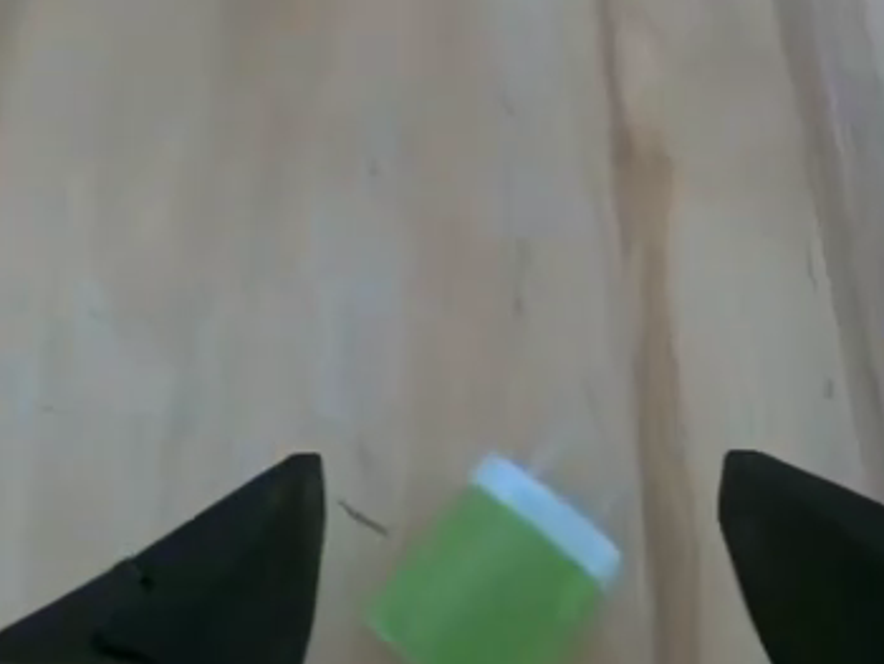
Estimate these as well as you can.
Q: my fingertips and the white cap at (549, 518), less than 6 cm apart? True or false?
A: True.
